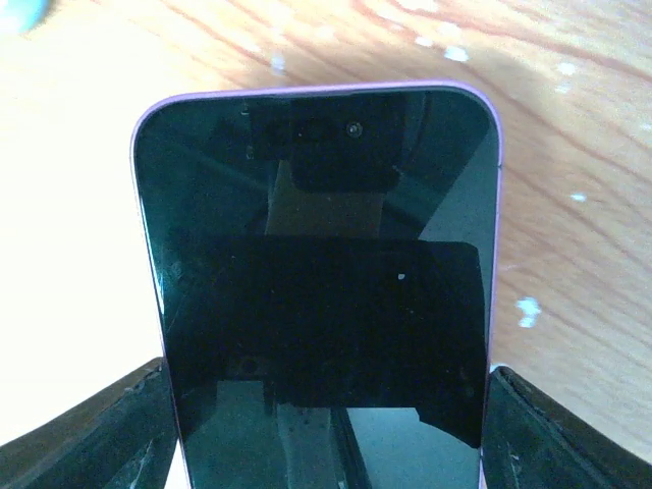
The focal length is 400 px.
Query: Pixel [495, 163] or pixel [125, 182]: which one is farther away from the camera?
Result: pixel [125, 182]
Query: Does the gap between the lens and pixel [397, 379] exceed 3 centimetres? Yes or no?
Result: yes
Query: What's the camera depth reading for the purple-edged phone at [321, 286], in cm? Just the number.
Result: 8.3
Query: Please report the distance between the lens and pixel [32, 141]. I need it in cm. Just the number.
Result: 11.1
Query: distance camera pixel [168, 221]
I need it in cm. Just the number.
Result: 8.2
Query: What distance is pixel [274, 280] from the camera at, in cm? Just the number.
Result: 8.3
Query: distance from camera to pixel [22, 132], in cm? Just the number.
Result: 11.1
